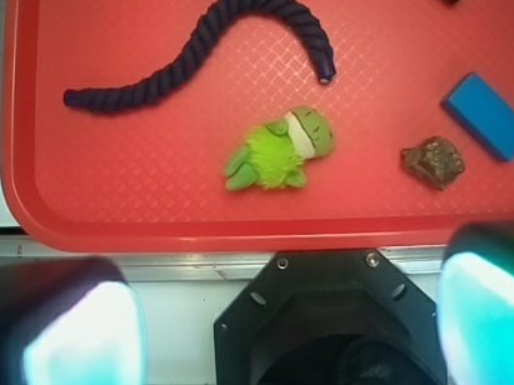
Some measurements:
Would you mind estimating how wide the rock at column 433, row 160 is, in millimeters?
approx. 34 mm
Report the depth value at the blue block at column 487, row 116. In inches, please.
approx. 10.7 in
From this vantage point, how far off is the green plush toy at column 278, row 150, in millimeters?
approx. 257 mm
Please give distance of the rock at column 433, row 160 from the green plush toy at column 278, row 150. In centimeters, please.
approx. 9.7 cm
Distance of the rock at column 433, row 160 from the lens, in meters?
approx. 0.257 m
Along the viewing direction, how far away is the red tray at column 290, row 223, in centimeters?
approx. 27.9 cm
